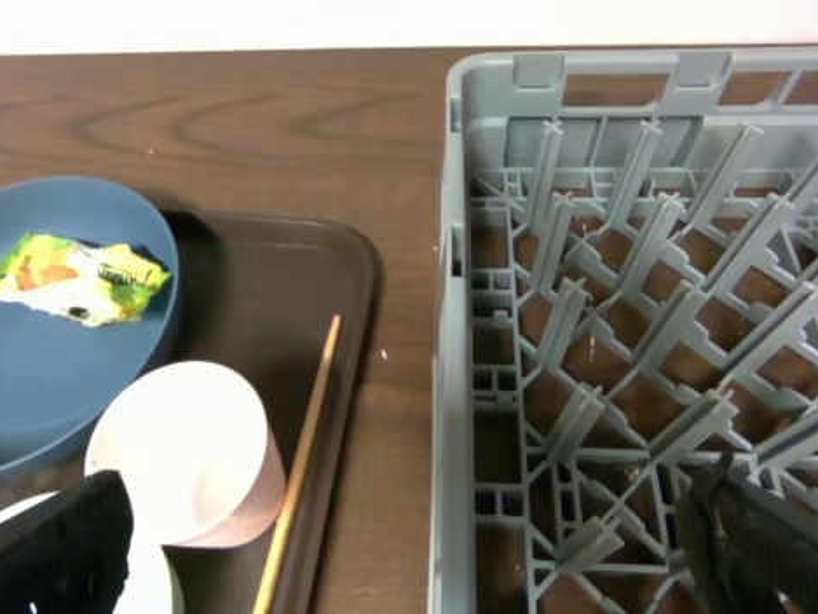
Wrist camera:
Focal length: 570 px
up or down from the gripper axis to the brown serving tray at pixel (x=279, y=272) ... down
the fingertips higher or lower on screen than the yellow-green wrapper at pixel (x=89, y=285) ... lower
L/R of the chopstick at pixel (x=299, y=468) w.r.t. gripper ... left
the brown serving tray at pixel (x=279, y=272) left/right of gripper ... left
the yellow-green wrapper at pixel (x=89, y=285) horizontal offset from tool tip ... left by 0.192 m
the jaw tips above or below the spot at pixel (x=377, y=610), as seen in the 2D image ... above
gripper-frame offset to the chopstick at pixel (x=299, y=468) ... left by 0.053 m, down by 0.133 m, forward by 0.171 m
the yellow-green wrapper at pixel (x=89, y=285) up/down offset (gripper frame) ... down by 0.059 m
